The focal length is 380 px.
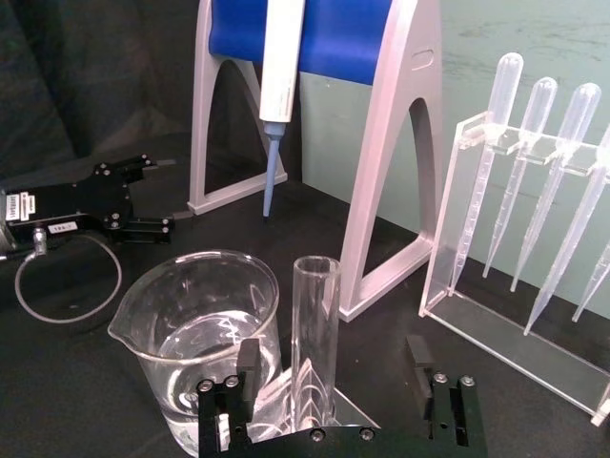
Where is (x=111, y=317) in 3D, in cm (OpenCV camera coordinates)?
(-19.4, 8.8, 37.3)

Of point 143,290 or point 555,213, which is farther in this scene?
point 555,213

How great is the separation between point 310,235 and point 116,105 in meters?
0.505

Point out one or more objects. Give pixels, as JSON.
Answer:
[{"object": "test tube", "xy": [315, 329]}]

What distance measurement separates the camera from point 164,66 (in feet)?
2.427

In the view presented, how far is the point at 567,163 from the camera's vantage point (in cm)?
23.0

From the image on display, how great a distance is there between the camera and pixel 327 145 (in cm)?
96.0

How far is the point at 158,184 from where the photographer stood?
0.614 m

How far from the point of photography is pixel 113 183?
1.179 ft

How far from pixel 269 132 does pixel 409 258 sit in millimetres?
204

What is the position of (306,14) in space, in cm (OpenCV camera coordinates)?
(0.2, -18.6, 32.3)

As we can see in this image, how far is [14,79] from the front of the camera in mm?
599

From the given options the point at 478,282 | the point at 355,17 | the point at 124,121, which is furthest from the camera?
the point at 124,121

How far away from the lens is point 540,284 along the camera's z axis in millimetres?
711

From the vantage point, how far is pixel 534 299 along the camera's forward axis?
0.379 meters

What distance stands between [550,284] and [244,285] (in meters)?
0.226

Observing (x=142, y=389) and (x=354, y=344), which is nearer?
(x=142, y=389)

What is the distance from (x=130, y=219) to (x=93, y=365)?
5.18 inches
